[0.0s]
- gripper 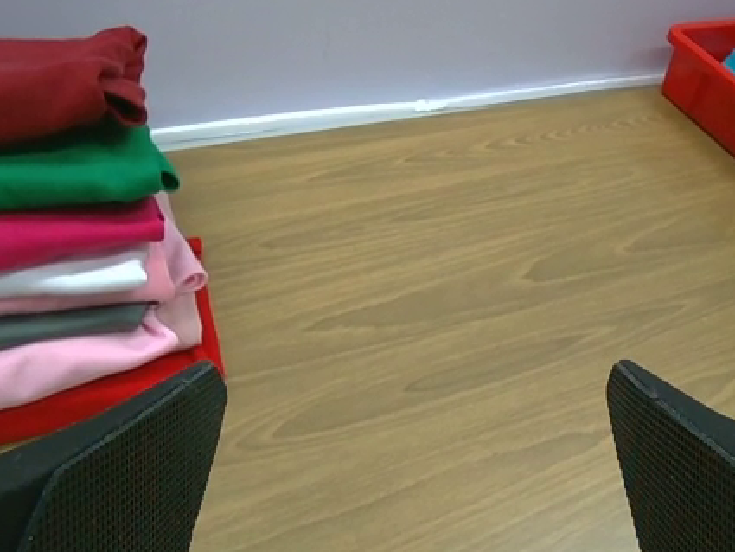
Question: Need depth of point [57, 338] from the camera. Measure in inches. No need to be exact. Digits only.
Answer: 16

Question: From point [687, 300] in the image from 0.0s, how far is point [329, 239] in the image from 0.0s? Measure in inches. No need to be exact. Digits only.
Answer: 12

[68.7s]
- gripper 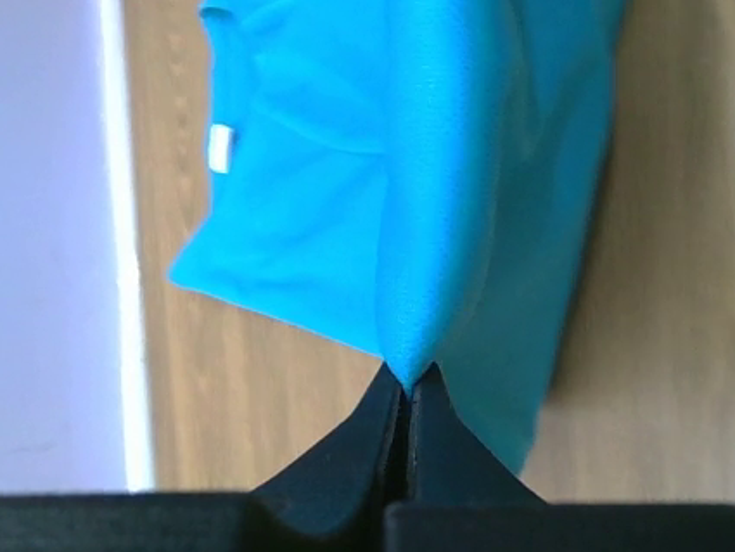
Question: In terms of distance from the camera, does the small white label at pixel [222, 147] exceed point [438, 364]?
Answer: Yes.

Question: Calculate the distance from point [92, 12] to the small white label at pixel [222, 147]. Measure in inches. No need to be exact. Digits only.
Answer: 8

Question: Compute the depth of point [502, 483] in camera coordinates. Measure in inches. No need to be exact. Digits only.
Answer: 3

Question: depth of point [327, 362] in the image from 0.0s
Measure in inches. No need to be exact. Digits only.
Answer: 19

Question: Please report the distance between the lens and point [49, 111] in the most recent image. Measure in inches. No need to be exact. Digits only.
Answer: 19

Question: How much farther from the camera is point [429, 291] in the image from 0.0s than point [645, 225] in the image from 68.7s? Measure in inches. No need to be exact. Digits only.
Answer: 12

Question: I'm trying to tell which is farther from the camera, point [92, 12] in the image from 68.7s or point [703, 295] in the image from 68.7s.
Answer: point [92, 12] in the image from 68.7s

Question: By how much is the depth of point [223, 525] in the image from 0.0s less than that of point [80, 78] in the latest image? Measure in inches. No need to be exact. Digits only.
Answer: 4

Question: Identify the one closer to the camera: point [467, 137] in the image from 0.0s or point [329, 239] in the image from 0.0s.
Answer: point [329, 239] in the image from 0.0s

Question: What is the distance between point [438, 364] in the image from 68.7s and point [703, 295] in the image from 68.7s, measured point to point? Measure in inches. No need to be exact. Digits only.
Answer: 6

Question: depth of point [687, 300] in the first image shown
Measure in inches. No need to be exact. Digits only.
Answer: 22

